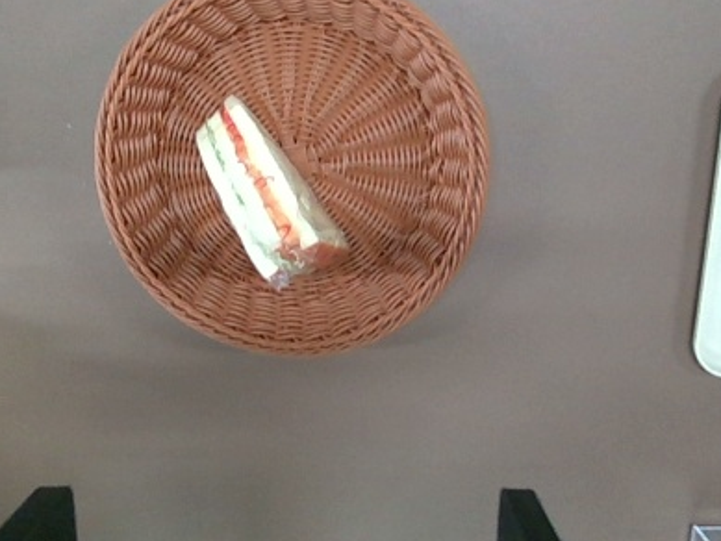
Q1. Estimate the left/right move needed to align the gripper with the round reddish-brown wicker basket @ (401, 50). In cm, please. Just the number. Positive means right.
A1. 5.6

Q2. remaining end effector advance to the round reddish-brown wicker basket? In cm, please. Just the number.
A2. 40.4

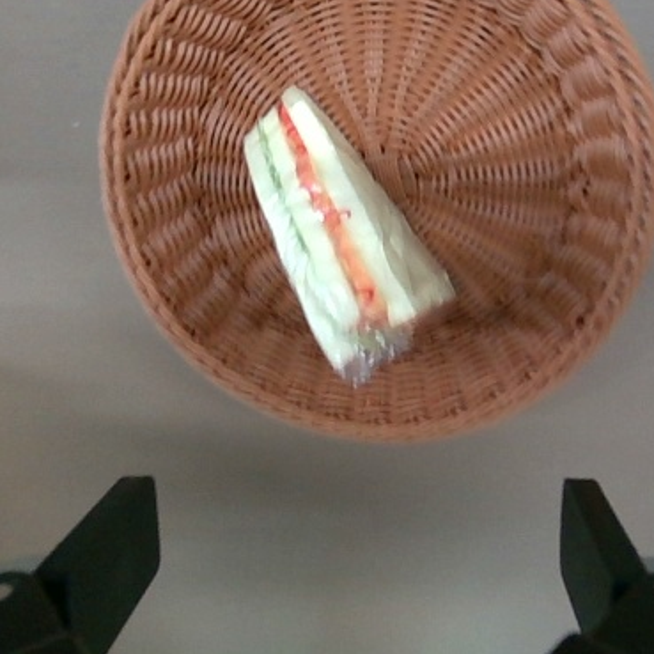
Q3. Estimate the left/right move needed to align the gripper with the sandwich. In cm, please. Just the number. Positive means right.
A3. -2.1

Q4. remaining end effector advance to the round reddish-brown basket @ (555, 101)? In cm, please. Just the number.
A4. 23.5

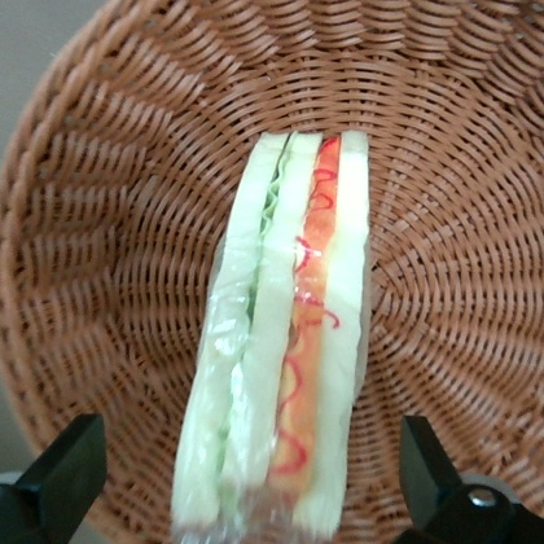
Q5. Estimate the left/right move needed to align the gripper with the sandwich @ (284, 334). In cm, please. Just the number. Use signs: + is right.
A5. 0.9

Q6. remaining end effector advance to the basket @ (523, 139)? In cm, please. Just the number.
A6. 7.8

